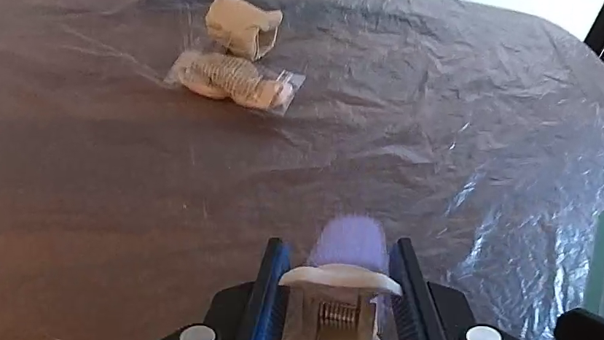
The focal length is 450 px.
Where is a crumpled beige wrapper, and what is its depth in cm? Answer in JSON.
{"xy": [242, 25], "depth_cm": 27.0}
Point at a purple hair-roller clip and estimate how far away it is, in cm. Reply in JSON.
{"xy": [346, 249], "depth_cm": 11.1}
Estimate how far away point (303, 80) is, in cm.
26.9
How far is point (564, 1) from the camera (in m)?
1.092
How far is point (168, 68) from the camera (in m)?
0.263
